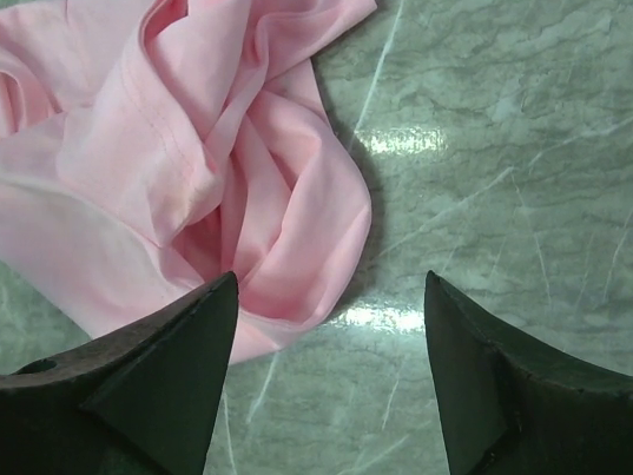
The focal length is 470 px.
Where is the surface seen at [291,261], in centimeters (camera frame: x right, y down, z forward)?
(-1.3, 1.2, 24.5)

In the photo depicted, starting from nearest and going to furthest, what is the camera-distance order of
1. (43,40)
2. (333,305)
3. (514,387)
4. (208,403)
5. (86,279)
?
(514,387)
(208,403)
(333,305)
(86,279)
(43,40)

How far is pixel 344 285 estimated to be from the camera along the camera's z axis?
247mm

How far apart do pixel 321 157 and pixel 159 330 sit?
15.2cm

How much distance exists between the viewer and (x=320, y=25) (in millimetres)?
248

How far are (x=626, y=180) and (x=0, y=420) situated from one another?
23.0cm

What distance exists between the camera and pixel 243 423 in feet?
1.01

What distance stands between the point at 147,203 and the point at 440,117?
152 mm

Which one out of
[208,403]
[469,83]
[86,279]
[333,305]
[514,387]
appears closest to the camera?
[514,387]

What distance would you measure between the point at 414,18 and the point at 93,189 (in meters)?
0.19

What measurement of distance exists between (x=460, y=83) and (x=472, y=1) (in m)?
0.04

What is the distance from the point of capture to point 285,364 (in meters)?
0.29

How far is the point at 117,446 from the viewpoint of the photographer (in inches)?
2.95

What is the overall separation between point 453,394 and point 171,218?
16.7 cm

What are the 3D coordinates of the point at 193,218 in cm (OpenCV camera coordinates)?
(-6.1, -0.9, 23.5)

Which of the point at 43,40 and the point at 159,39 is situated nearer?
the point at 159,39

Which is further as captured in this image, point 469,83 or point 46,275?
point 46,275

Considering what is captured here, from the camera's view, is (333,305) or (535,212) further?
(333,305)

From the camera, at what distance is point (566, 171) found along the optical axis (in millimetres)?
208

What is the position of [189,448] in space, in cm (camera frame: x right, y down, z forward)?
(-2.9, 4.8, 10.7)

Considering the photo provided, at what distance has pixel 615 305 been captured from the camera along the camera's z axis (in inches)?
8.02

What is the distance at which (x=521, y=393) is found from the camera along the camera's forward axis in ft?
0.21

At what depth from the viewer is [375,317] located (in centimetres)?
25.9
